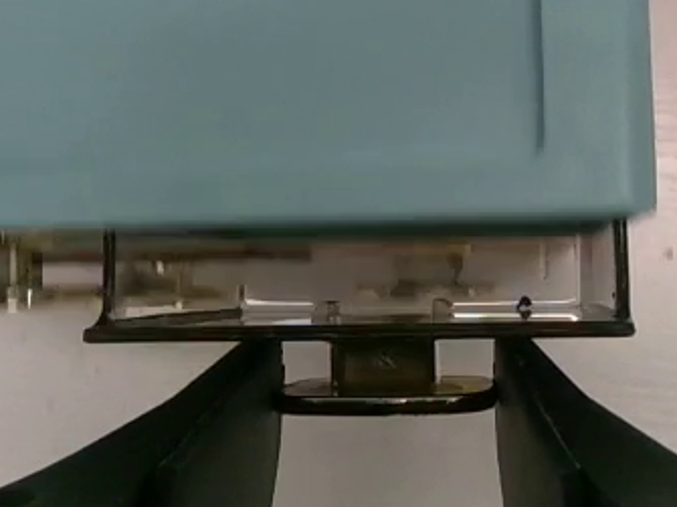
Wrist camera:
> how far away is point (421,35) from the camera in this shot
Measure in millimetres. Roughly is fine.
111 millimeters.
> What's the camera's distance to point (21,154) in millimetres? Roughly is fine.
122 millimeters.
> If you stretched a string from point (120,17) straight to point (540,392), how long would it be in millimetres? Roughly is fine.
81 millimeters.
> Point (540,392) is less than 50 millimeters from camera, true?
No.
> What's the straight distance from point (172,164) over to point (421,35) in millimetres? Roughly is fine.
40 millimeters.
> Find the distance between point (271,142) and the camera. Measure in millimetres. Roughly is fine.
114 millimeters.
